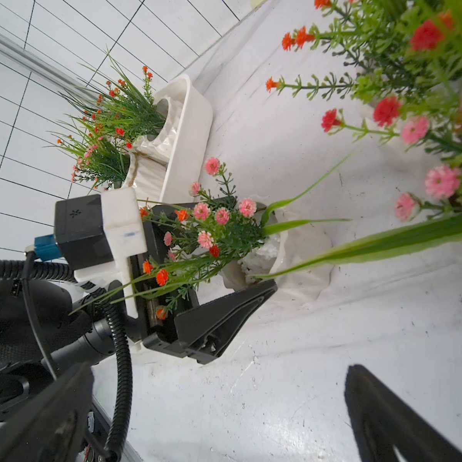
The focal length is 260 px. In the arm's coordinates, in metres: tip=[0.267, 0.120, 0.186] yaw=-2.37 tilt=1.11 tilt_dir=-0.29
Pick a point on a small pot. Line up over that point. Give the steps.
Small pot: pixel (260, 256)
Going straight down, the gripper lands at: (370, 370)
Error right in the image ≈ -0.044 m
Error up in the image ≈ 0.080 m
Image right, in the arm's axes = (cos(yaw), sin(yaw)) = (cos(-2.37), sin(-2.37)) = (-0.717, -0.697)
Image up, in the arm's axes = (-sin(yaw), cos(yaw)) = (0.697, -0.717)
Move = error right × image right + error up × image up = -0.044 × (-0.717, -0.697) + 0.080 × (0.697, -0.717) = (0.087, -0.027) m
Target = tip + move = (0.267, 0.120) + (0.087, -0.027) = (0.354, 0.093) m
Distance to move = √(0.087² + (-0.027)²) = 0.091 m
Lined up already (within 0.02 m)? 0.091 ≥ 0.02, so no
